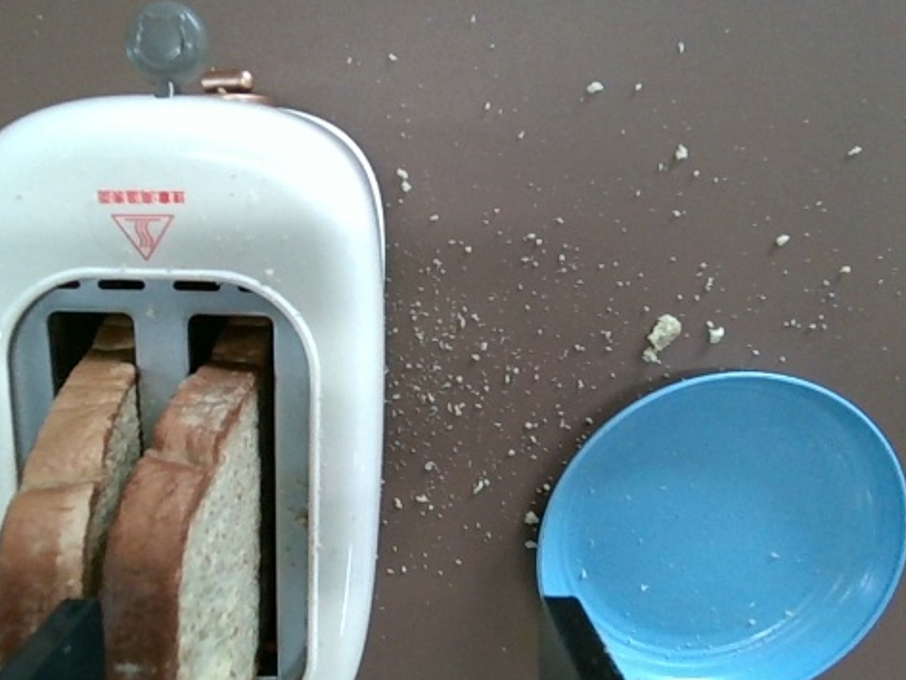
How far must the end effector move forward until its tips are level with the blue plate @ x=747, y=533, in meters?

0.240 m

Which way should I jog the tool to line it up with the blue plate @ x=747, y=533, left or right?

right

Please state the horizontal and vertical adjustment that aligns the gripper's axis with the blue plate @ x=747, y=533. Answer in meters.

0.219 m to the right / 0.071 m down

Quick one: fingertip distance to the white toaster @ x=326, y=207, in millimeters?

108 mm

